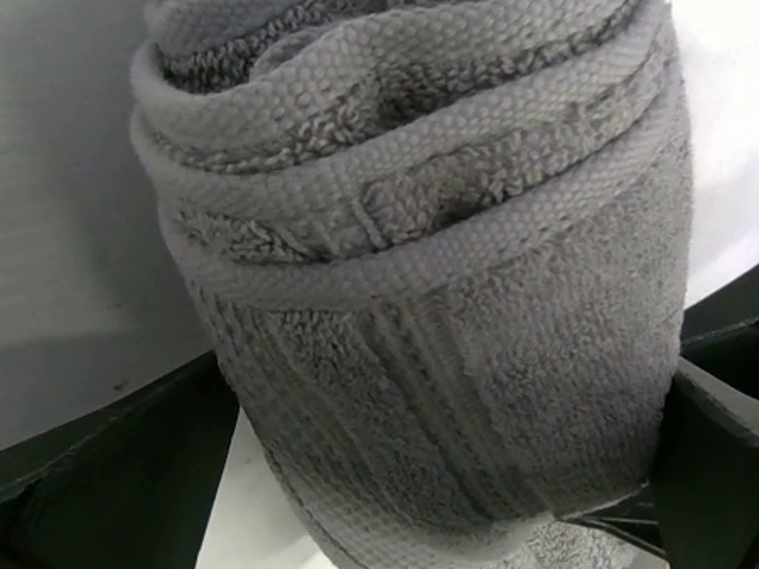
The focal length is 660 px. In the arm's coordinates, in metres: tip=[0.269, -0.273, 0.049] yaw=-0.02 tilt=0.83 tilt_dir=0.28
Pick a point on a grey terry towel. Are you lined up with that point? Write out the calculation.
Grey terry towel: pixel (414, 127)
Spot straight below the gripper: (321, 272)
Offset right in the image ≈ -0.027 m (measured parallel to the ground, though from here the point appears right of the landing spot)
Offset up in the image ≈ 0.072 m
Image right, in the arm's axes = (cos(yaw), sin(yaw)) = (cos(-0.02), sin(-0.02)) = (1.000, -0.020)
Image up, in the arm's axes = (-sin(yaw), cos(yaw)) = (0.020, 1.000)
Move = offset right · image right + offset up · image up = -0.027 · (1.000, -0.020) + 0.072 · (0.020, 1.000) = (-0.026, 0.073) m
Target = tip + move = (0.269, -0.273) + (-0.026, 0.073) = (0.243, -0.200) m
Distance to move = √((-0.026)² + 0.073²) = 0.077 m
Lined up (within 0.02 m)? 0.077 ≥ 0.02, so no
